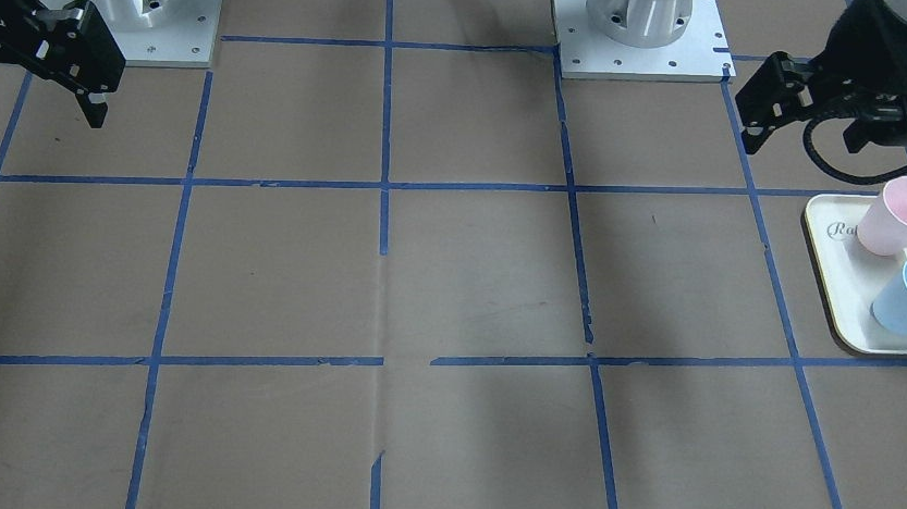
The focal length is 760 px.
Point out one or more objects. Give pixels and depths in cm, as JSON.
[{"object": "cream plastic tray", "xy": [846, 276], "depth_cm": 93.6}, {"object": "pink plastic cup", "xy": [904, 212], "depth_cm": 93.1}]
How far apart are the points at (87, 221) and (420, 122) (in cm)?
43.8
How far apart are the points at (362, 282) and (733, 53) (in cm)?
64.8
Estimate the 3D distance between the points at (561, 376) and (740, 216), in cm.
33.3
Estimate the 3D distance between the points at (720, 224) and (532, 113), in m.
0.287
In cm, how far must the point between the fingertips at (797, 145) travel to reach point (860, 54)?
14.3
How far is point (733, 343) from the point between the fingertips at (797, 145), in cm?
31.3
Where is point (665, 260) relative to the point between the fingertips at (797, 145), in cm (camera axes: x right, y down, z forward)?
-2.5, 10.2, 29.5
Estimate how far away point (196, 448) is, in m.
0.797
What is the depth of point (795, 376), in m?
0.864
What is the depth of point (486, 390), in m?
0.839
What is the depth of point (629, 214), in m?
0.963
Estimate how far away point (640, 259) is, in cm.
93.9
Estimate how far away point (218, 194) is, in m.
0.952
